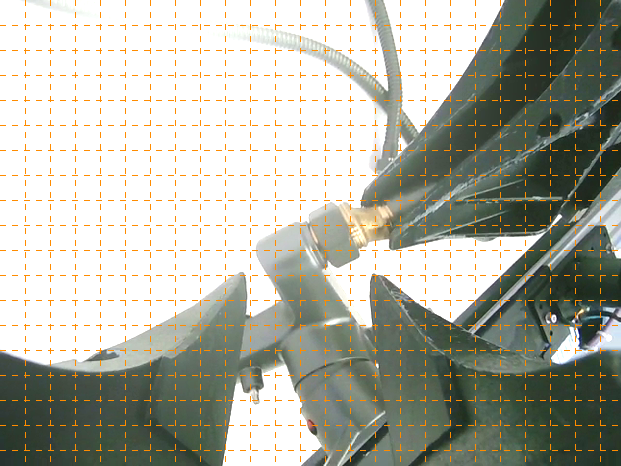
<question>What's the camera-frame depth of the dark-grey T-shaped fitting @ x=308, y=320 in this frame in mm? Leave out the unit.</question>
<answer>189</answer>
